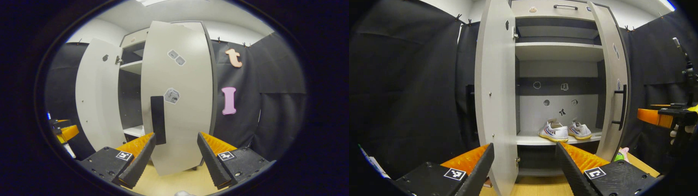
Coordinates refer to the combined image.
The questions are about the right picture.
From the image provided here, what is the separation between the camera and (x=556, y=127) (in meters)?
0.438

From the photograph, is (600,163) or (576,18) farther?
(576,18)

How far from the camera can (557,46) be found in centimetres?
43.3

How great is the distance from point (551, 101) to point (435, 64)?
32.42 inches

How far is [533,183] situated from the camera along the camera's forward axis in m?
0.484

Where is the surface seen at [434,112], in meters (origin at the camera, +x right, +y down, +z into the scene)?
(-0.599, 0.122, 0.652)

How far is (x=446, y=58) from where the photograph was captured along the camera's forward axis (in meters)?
0.733

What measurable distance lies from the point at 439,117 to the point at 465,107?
0.766 ft

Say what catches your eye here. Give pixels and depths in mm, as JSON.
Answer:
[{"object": "drawer", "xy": [565, 6], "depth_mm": 364}]

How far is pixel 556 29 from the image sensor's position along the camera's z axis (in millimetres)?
513

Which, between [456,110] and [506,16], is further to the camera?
[456,110]

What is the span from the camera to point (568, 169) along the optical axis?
93 millimetres

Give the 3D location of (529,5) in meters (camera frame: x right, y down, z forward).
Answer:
(0.024, -0.453, 0.383)

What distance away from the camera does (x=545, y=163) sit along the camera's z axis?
528 millimetres

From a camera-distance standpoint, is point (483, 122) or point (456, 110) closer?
point (483, 122)

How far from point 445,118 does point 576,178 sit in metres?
0.899

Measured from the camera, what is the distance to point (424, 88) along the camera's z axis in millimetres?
590

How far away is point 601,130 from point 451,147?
3.315 feet
